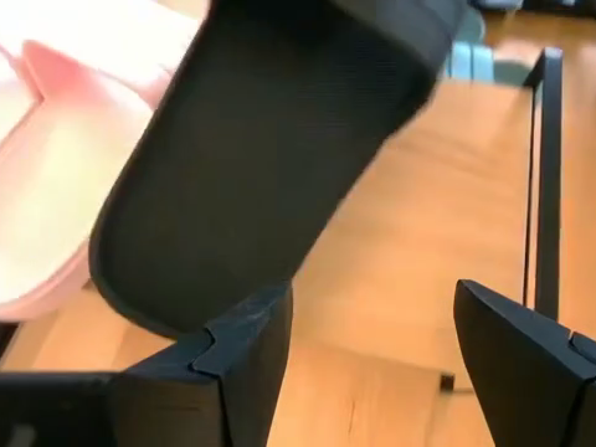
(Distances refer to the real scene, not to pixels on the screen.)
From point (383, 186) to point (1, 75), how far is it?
9.38 inches

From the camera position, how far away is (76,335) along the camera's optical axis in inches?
14.91

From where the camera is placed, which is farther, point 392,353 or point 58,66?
point 58,66

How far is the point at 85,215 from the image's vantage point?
0.225 metres

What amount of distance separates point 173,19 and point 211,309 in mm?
173

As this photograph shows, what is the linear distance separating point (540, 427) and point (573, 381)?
1.4 centimetres

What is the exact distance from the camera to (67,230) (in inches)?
8.72

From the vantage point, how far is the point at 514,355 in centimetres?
7.3

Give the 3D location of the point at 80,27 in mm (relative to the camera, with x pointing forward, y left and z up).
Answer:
(231, 117, 106)

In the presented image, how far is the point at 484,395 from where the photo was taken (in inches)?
3.35

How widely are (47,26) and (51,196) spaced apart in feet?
0.314

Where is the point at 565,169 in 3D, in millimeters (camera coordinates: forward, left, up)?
(386, -276, 56)

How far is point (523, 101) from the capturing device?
257 millimetres

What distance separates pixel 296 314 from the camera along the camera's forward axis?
21.8 centimetres

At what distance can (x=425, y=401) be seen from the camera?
1.049ft

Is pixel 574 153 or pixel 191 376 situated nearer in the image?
pixel 191 376

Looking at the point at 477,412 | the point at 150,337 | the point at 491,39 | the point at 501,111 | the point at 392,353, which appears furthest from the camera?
the point at 491,39

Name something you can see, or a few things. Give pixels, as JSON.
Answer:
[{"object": "slide sole", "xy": [275, 137]}]
